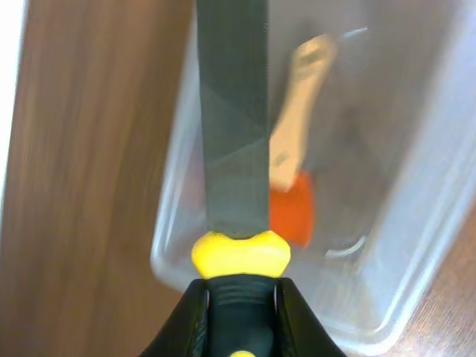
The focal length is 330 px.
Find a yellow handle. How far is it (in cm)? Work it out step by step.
Location: (225, 256)
Edges: (191, 255), (290, 253)
Apparent size = sqrt((290 - 191)^2 + (255 - 253)^2) = 99 px
Actual size ≈ 2.6 cm
Depth = focal length * actual size / apparent size = 330 * 2.6 / 99 = 8.7 cm
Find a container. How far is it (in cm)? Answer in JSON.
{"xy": [441, 64], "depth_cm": 26.5}
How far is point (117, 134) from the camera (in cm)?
34.6
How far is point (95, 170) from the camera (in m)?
0.362
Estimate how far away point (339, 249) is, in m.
0.318
